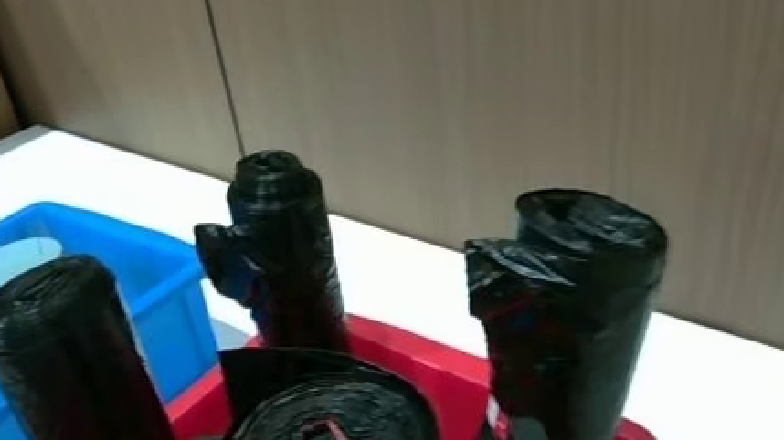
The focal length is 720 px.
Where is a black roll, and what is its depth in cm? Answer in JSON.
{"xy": [273, 261], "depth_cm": 27.3}
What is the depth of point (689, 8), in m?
0.33
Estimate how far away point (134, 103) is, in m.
0.70
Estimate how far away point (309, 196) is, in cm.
26.9
